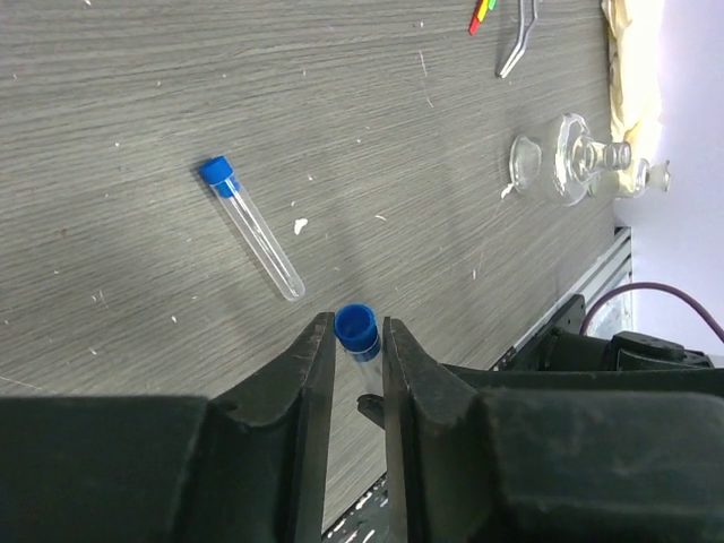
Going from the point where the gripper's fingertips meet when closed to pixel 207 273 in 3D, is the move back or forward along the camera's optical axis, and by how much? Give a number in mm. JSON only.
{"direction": "forward", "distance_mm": 62}

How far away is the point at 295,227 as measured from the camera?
245mm

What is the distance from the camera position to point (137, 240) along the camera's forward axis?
0.19 m

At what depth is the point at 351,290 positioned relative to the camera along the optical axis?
0.28 m

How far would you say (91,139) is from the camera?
0.17 metres

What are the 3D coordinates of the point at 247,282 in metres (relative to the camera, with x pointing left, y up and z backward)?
(0.059, -0.004, -0.227)

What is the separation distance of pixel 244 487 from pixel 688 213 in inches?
29.29

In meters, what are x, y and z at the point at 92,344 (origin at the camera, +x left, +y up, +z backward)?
(0.111, -0.029, -0.180)

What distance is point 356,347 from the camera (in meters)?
0.14

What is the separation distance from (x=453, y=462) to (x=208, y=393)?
0.20 m

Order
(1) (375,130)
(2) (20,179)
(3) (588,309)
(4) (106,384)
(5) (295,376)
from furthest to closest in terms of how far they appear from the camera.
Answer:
(3) (588,309), (1) (375,130), (4) (106,384), (2) (20,179), (5) (295,376)

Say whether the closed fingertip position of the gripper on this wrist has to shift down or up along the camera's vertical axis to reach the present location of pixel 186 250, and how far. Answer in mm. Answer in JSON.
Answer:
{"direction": "up", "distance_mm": 28}

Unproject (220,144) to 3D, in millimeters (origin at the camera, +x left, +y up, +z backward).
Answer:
(68, 62, -210)

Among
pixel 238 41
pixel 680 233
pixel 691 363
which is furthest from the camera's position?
pixel 680 233

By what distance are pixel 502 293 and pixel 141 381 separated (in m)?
0.32

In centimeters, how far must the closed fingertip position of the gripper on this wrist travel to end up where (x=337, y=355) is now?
13.3

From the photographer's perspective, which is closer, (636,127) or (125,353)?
(125,353)

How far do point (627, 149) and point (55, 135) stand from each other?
38.2cm

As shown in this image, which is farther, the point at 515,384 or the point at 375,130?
the point at 375,130

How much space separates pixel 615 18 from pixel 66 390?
63.5 cm

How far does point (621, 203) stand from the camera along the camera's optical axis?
0.66 m

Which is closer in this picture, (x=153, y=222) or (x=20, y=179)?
(x=20, y=179)

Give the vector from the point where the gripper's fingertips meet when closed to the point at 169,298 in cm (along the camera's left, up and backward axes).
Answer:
(8.5, 0.6, -5.1)

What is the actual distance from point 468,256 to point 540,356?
172mm

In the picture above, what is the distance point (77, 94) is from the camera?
0.553 feet

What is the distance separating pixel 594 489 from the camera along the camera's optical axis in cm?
3.0

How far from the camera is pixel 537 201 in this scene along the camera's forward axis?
448 mm
